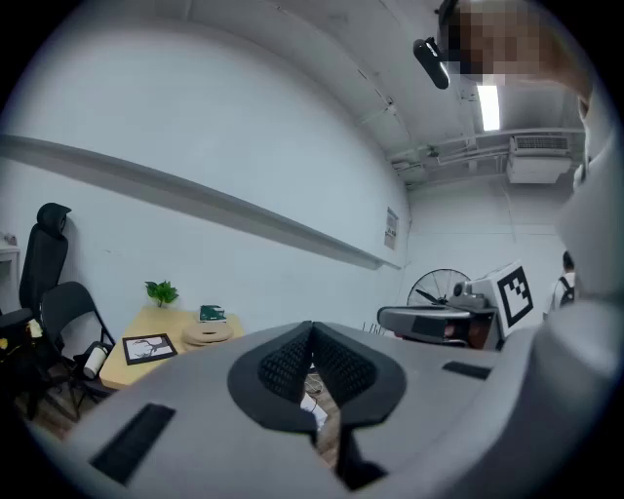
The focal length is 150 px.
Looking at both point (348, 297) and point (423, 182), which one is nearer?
point (348, 297)

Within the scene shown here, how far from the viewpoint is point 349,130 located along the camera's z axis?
1449mm

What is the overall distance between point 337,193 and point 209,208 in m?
1.054

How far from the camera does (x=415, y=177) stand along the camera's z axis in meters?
2.264

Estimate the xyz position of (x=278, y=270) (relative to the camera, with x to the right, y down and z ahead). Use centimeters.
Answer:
(-27.2, 16.7, 113.7)

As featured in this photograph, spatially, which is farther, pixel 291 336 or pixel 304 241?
pixel 304 241

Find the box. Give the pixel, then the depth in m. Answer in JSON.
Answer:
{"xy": [205, 332], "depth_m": 0.512}

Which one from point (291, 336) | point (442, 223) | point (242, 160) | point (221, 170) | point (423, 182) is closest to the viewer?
point (291, 336)

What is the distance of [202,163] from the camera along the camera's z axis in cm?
64.0

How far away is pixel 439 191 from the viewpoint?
2.130 metres

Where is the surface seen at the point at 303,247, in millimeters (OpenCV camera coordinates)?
(-79, -20, 1280)

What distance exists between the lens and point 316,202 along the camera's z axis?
114.8cm

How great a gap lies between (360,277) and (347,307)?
415 mm

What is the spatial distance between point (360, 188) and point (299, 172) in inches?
31.55

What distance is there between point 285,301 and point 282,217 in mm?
682

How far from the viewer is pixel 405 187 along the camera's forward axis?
2490mm

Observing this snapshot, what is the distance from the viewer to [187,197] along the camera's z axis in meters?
0.724

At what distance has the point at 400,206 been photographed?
7.486ft
